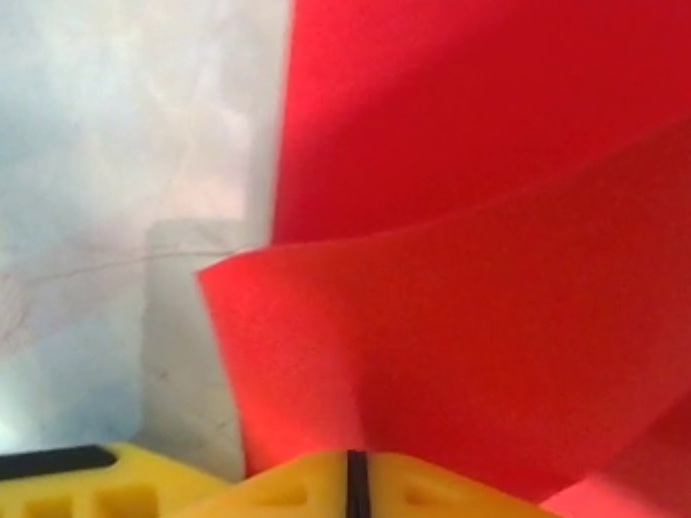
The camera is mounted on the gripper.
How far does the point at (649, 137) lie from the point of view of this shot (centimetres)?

About 7.0 cm.

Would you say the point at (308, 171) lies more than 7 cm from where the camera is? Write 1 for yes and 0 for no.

1

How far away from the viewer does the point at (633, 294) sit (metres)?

About 0.078 m.

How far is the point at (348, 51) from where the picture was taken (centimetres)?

About 8.9 cm.

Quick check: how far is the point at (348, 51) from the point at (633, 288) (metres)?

About 0.040 m.

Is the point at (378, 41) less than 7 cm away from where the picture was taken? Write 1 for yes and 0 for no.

0

